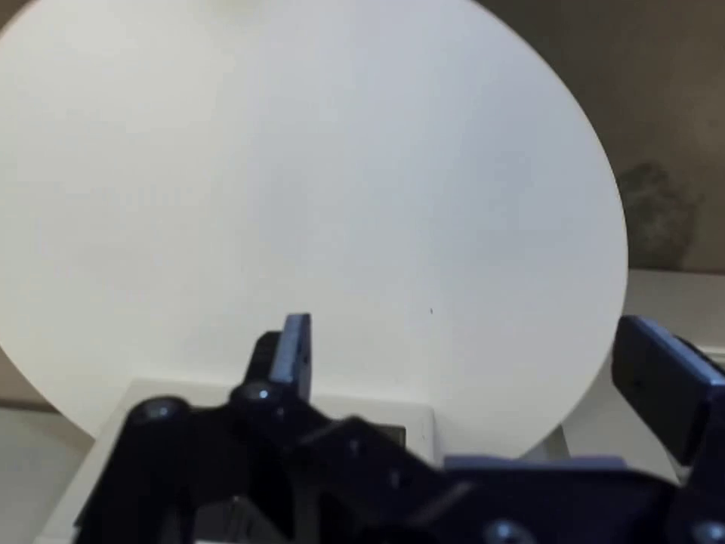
<question>delta depth point (226, 387) vs point (136, 442) in cm? Round it. Write numbers in words.</question>
<answer>seventy-four centimetres</answer>
<question>delta depth point (406, 442) vs point (169, 406) in cm? Round it. Write numbers in words.</question>
<answer>sixty-seven centimetres</answer>
<question>How far away from the viewer does point (2, 397) sit in cm? Round it. Write numbers in words.</question>
<answer>one hundred seventeen centimetres</answer>
